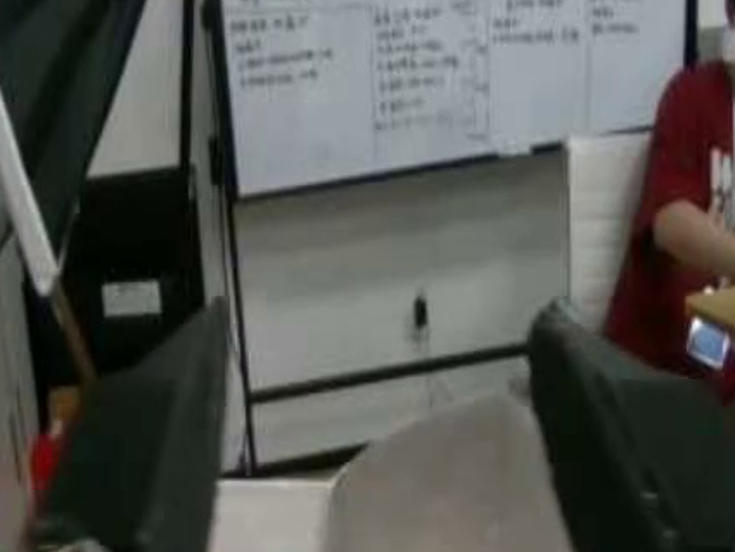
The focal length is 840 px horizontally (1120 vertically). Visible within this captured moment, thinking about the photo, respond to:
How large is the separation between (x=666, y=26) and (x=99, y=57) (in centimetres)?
195.8

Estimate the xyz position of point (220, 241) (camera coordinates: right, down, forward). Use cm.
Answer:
(-45.4, -7.6, 254.6)

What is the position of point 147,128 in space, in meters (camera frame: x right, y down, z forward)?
(-0.658, -0.326, 2.479)

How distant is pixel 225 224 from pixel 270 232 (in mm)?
168

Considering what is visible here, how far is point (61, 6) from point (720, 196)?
50.03 inches

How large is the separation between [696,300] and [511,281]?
4.200 feet

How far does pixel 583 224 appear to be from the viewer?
1.904 metres

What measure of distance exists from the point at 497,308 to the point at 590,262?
2.968ft

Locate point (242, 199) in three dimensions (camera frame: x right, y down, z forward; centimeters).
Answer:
(-36.1, -16.0, 239.7)

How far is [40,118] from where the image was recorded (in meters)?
1.081

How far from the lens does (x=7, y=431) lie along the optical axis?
204.5 centimetres

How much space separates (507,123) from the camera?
2.537 metres

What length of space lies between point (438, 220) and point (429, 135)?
270 millimetres

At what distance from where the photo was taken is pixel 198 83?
8.037 ft

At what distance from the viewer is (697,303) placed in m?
1.497

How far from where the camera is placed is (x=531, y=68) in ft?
8.273

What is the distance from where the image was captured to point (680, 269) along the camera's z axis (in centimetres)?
173.1

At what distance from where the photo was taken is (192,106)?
8.084ft
